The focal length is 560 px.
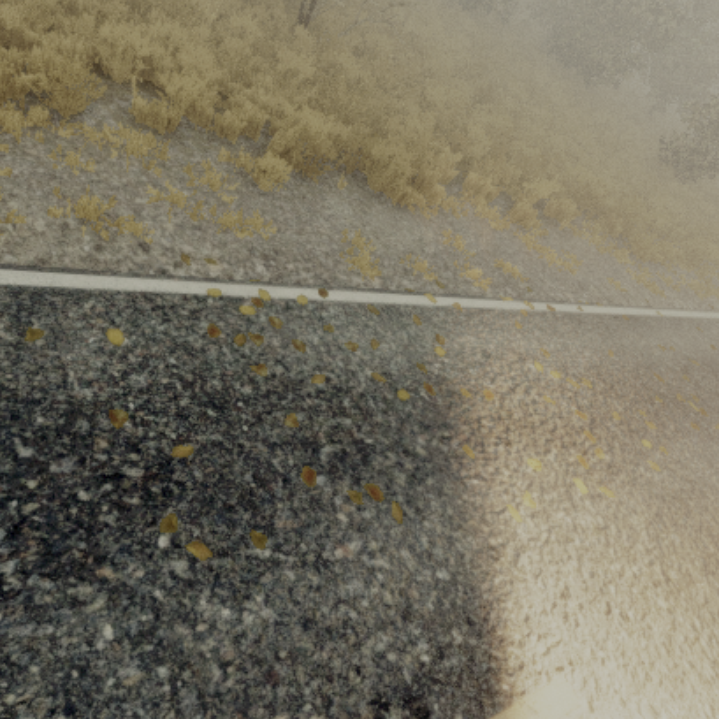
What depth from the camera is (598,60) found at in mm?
22863

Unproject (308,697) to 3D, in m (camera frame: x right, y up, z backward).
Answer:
(-0.28, -1.73, -2.94)

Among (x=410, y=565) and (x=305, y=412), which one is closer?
(x=410, y=565)

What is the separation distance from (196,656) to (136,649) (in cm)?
30

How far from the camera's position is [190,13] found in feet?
26.9

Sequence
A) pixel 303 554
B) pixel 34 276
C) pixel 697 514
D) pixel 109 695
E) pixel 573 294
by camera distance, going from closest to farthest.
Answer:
pixel 109 695 → pixel 303 554 → pixel 34 276 → pixel 697 514 → pixel 573 294

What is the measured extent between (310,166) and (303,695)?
607 cm

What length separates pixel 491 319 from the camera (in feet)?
22.7

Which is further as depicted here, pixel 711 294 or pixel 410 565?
pixel 711 294

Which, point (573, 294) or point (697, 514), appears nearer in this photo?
point (697, 514)

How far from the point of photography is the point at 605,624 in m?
4.44

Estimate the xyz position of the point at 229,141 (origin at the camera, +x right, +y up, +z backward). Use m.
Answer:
(-1.67, 2.77, -6.88)

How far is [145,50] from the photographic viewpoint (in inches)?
256

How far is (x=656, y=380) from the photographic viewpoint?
316 inches

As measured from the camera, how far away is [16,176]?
4560 mm

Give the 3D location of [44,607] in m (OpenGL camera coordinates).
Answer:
(-1.49, -1.16, -2.53)

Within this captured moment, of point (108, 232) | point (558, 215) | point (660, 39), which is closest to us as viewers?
point (108, 232)

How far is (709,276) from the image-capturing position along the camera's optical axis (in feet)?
46.9

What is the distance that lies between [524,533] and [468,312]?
2871 mm

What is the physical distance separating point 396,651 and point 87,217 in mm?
4079

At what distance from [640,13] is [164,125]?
22.5m

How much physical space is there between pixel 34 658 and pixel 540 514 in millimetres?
3836

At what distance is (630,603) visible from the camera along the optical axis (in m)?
4.74
